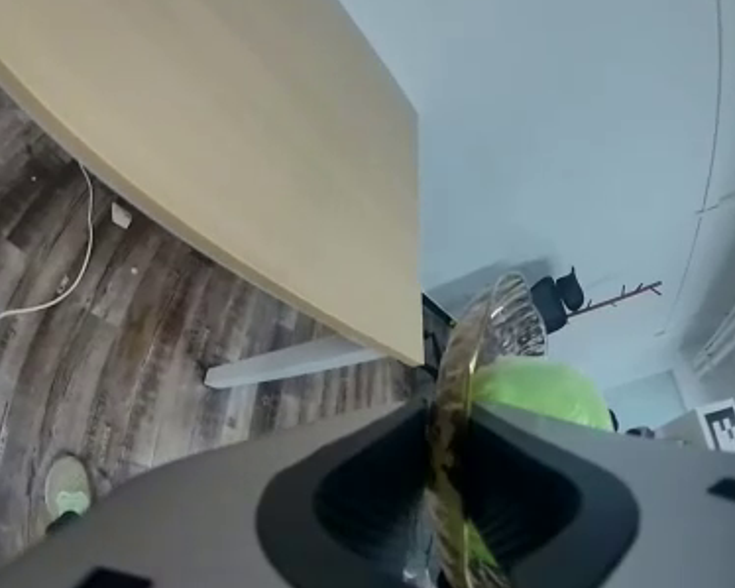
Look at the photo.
In camera coordinates, the spot at pixel (553, 311) has a depth of 161.3 cm.
From the viewpoint of this photo, the spot at pixel (228, 85) is 32.1 cm away.
As far as I can tell, the spot at pixel (321, 120) is 47.4 cm from the camera.
